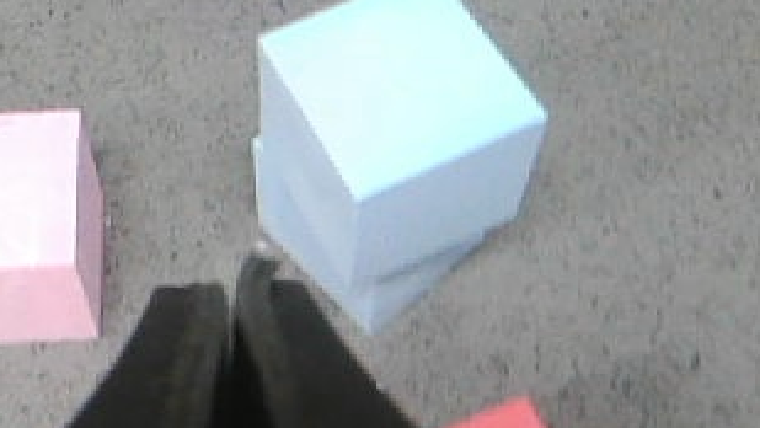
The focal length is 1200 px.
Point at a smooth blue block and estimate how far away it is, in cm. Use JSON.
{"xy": [402, 126], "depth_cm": 32.7}
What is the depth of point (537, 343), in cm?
41.6
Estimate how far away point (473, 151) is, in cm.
32.3
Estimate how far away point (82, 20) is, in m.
0.511
